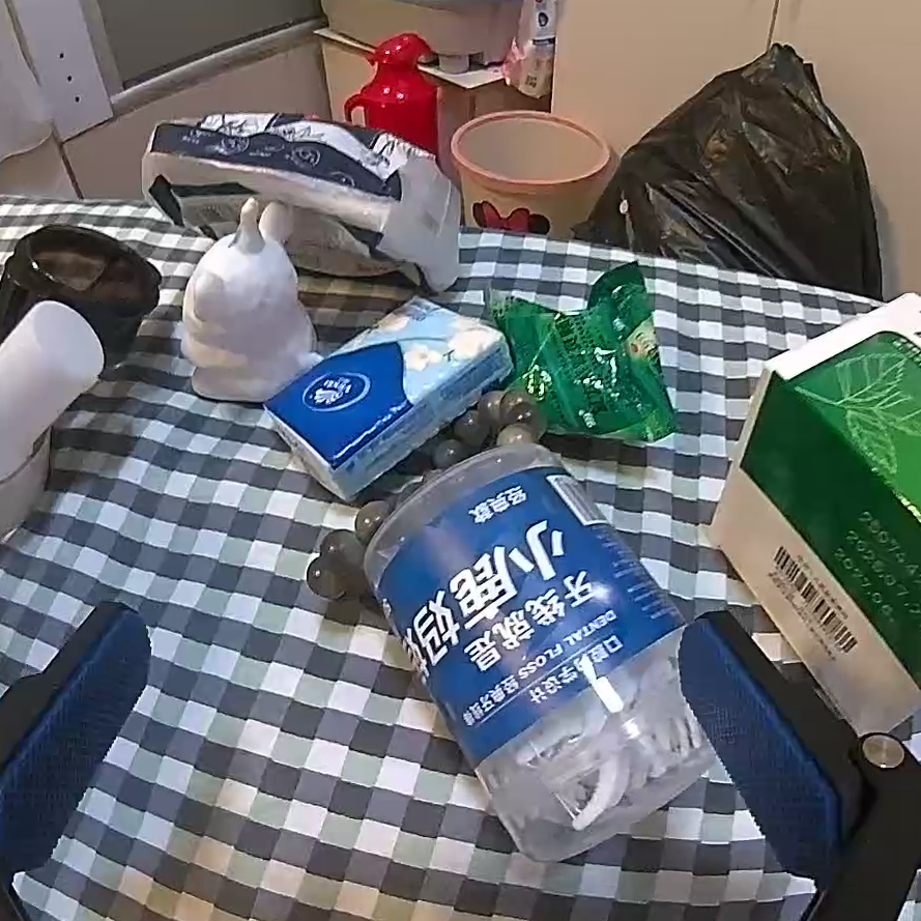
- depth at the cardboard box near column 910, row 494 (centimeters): 10.9
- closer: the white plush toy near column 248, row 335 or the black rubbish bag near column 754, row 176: white plush toy
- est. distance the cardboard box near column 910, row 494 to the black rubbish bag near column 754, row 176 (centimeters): 61.4
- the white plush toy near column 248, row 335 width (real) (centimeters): 4.1
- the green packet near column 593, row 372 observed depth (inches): 7.9
